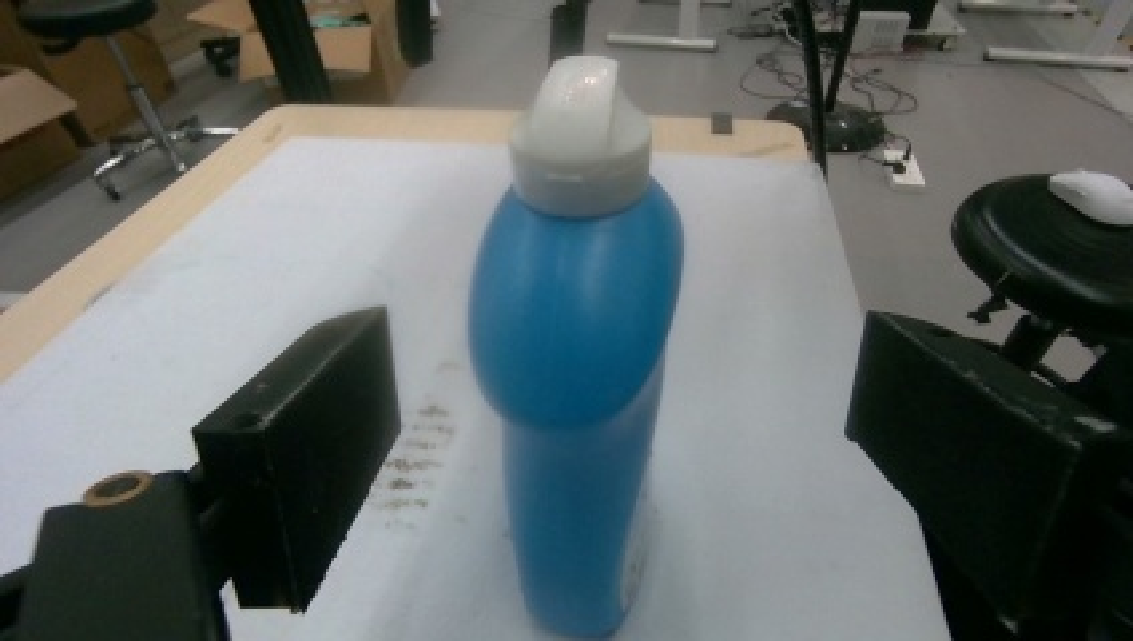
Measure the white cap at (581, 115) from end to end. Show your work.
Physical size ≈ 3.6 cm
Endpoints: (581, 57), (581, 215)
Size in the image = 215 - 57 = 158 px
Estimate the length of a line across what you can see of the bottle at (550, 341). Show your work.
Physical size ≈ 4.7 cm
Endpoints: (468, 330), (664, 357)
Size in the image = √((664 - 468)² + (357 - 330)²) = 198 px
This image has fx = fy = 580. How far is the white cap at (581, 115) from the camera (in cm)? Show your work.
Depth = focal length × physical size / size in the image = 580 × 3.6 / 158 = 13.2 cm
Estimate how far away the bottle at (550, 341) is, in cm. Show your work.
Depth = focal length × physical size / size in the image = 580 × 4.7 / 198 = 13.8 cm
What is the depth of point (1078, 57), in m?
2.103
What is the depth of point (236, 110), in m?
2.509
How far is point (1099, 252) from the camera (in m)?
0.676
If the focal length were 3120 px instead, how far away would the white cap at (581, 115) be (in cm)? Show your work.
Depth = focal length × physical size / size in the image = 3120 × 3.6 / 158 = 71.1 cm
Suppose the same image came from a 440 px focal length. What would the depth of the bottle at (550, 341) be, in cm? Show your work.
Depth = focal length × physical size / size in the image = 440 × 4.7 / 198 = 10.4 cm
